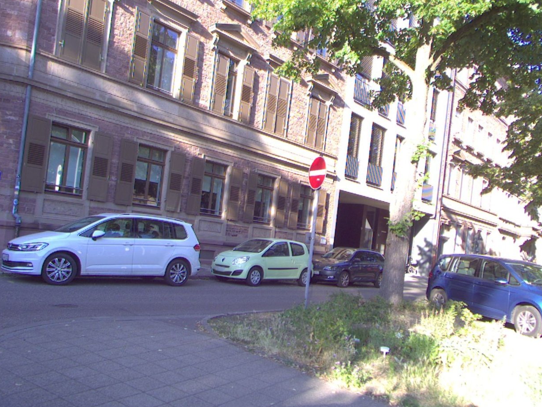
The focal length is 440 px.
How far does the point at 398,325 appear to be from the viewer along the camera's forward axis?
6.91m

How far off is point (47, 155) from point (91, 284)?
453 centimetres

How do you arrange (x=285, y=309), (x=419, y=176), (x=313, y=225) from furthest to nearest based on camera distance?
(x=313, y=225), (x=419, y=176), (x=285, y=309)

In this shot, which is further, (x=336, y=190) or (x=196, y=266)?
(x=336, y=190)

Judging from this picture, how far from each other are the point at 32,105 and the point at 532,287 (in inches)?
519

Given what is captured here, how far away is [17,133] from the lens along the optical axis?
12083mm

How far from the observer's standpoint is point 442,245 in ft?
105

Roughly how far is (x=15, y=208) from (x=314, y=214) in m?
12.6

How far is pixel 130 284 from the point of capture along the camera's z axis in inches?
419

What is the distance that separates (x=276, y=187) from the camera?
19.0 metres

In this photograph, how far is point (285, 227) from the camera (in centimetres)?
1937

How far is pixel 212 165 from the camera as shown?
17.2 meters

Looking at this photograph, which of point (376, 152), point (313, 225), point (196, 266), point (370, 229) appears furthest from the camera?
point (370, 229)

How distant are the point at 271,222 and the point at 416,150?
398 inches

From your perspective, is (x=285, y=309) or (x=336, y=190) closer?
(x=285, y=309)

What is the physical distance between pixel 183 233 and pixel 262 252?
2957 mm

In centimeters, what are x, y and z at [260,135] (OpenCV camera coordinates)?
(-42, -268, 1820)

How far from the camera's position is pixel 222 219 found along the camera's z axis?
17032 mm

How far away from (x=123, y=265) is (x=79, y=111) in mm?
5536

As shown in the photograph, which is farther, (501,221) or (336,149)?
(501,221)

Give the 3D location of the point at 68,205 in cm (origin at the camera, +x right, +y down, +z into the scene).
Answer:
(-595, 8, 1299)

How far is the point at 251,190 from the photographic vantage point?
17747 mm

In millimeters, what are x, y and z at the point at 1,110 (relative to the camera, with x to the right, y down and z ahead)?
(-7179, -2368, 11966)
